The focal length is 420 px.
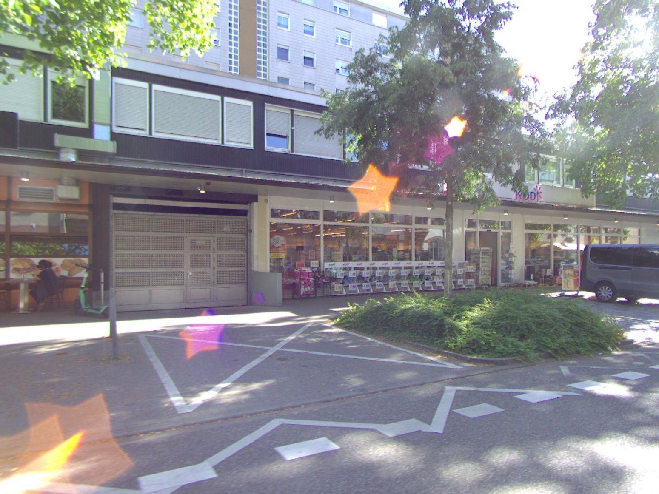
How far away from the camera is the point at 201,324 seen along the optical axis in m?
8.92

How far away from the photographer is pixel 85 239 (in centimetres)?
1138

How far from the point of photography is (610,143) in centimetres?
1563

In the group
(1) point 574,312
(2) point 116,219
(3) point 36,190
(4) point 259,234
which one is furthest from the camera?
(4) point 259,234

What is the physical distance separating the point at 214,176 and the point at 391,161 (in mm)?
4863

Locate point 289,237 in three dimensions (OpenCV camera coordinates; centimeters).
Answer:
(-344, -73, 3498)

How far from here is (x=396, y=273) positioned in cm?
1708

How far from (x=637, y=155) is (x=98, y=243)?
18.8m

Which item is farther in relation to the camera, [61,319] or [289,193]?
[289,193]

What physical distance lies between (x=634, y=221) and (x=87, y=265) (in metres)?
30.0

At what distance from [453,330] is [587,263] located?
10891 mm

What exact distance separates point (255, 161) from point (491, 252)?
44.3 feet

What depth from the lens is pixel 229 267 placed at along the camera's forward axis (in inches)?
555

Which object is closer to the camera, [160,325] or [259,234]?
[160,325]

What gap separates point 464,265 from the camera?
18.4 meters

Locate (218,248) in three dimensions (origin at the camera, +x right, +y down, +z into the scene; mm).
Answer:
(-3756, 61, 13914)

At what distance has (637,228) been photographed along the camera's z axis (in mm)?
27076

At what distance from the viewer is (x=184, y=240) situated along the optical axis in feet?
43.9

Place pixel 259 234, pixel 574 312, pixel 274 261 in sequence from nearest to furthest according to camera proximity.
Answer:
1. pixel 574 312
2. pixel 259 234
3. pixel 274 261

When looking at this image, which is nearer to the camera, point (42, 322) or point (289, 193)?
point (42, 322)

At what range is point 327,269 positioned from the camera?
14931mm

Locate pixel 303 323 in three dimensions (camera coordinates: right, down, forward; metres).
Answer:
(-0.57, 1.60, 9.09)

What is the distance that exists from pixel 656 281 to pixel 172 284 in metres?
15.1
